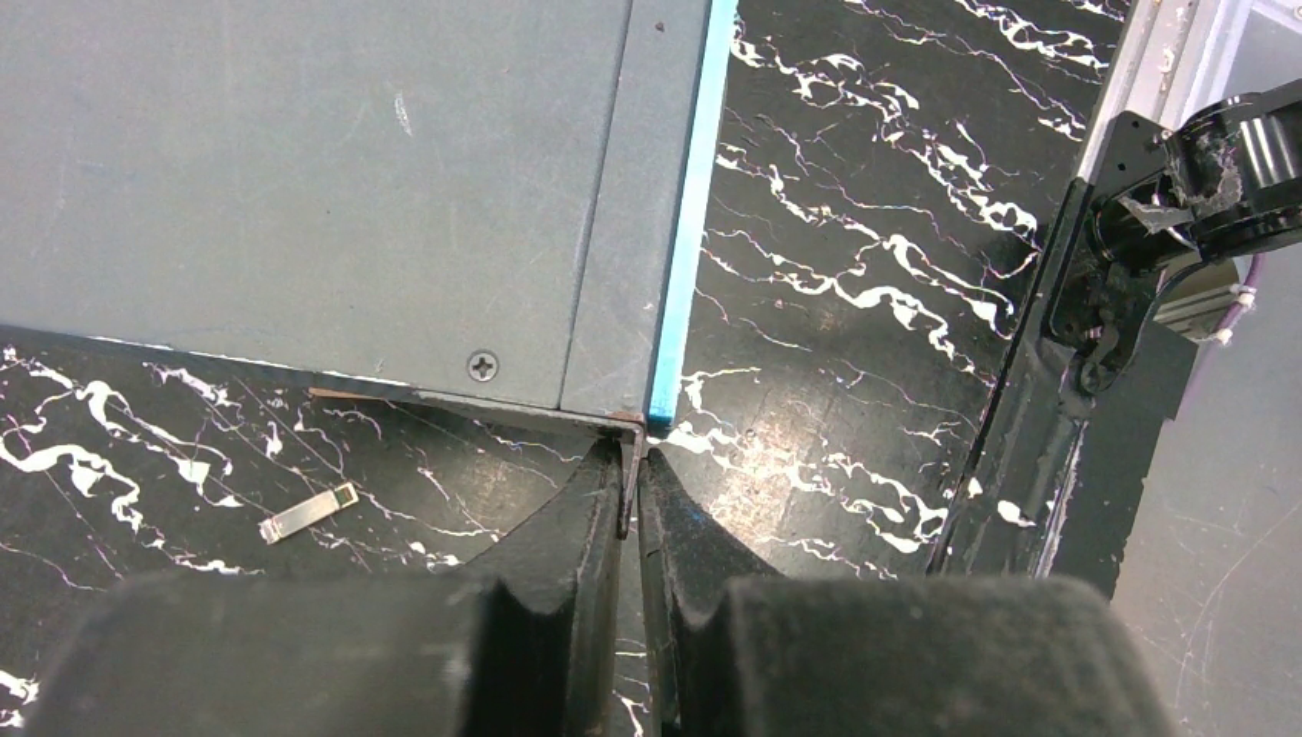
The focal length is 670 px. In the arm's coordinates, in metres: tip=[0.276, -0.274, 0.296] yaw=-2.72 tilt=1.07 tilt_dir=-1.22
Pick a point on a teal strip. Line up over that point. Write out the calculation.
Teal strip: at (716, 52)
Where the gripper would land: (628, 453)
Offset right in the image ~ 0.012 m
Offset up in the image ~ 0.073 m
Image right, in the arm's axes = (cos(yaw), sin(yaw)) = (cos(-2.72), sin(-2.72)) = (-0.912, -0.409)
Image up, in the arm's axes = (-sin(yaw), cos(yaw)) = (0.409, -0.912)
Move = offset right * image right + offset up * image up = 0.012 * (-0.912, -0.409) + 0.073 * (0.409, -0.912) = (0.019, -0.071) m
New position = tip + move = (0.276, -0.274) + (0.019, -0.071) = (0.295, -0.345) m
Distance to move = sqrt(0.019**2 + (-0.071)**2) = 0.073 m
Lined up already (within 0.02 m)? 0.073 >= 0.02, so no
